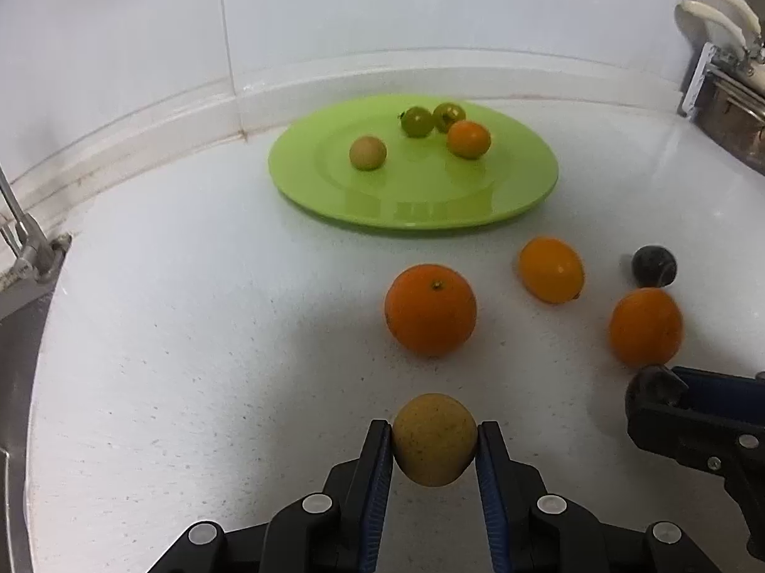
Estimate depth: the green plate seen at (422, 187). Approximately 25.0 centimeters.
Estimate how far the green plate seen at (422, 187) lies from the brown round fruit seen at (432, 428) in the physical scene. I'd say 19.0 centimeters.
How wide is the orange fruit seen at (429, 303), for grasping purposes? About 4.0 centimeters across.
